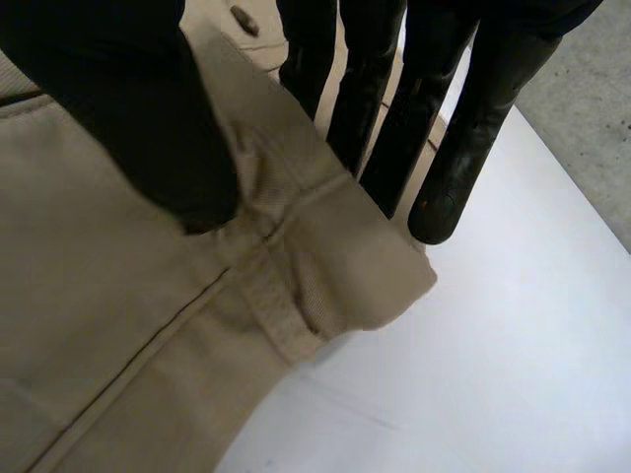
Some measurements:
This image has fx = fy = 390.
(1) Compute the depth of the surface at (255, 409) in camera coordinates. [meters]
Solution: 0.118 meters
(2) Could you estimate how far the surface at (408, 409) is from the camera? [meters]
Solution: 0.150 meters
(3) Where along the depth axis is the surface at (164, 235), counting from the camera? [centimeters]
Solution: 12.0 centimeters
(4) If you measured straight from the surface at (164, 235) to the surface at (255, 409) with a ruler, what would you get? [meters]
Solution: 0.061 meters
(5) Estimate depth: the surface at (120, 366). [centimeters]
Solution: 9.8 centimeters
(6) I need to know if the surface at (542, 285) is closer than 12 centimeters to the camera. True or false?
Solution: False
